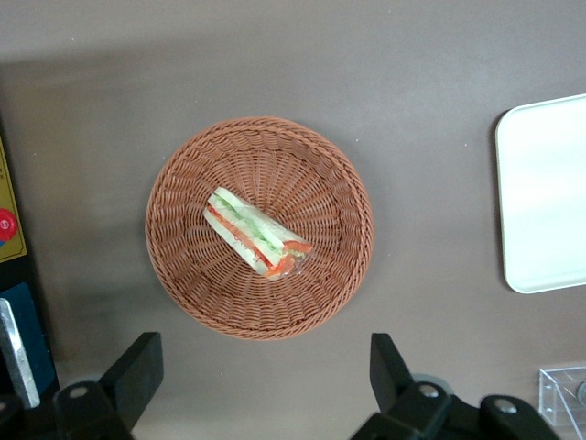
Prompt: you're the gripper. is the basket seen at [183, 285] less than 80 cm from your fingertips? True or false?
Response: True

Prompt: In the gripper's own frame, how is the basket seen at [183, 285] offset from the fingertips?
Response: 14.1 cm left / 8.5 cm down / 31.8 cm forward

